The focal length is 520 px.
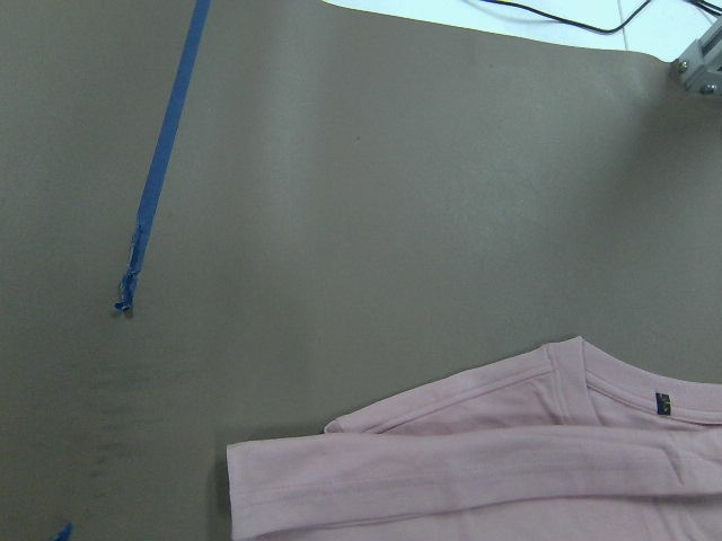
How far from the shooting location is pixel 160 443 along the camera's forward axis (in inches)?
10.50

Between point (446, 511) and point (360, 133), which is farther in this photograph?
point (360, 133)

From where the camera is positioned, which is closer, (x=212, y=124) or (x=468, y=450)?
(x=468, y=450)

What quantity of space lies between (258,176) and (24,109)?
0.501ft

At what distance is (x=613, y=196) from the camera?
0.364 m

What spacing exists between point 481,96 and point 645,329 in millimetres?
195

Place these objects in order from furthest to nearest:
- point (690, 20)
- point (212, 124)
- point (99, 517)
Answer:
point (690, 20) > point (212, 124) > point (99, 517)

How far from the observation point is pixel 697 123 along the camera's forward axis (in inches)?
15.73

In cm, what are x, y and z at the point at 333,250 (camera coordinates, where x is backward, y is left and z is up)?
(-32.0, 1.7, 1.4)

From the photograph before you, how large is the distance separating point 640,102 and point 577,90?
2.00 inches

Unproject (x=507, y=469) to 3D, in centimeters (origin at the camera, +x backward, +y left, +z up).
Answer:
(-28.3, -7.9, -10.6)

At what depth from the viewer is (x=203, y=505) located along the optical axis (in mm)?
259

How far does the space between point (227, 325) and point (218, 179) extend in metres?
0.095

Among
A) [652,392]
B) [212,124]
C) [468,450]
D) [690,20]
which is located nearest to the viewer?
[468,450]

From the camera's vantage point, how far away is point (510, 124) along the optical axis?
1.232 ft

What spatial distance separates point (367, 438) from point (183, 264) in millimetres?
144

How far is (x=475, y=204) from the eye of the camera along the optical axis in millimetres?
347

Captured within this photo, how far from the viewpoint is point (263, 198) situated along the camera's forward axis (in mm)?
327

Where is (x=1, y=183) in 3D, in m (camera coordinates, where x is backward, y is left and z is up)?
(-0.308, 0.212, 0.053)

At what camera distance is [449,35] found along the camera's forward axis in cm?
40.0

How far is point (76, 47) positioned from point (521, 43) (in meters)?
0.322

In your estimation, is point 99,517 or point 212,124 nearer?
point 99,517

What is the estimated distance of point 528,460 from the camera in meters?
0.287
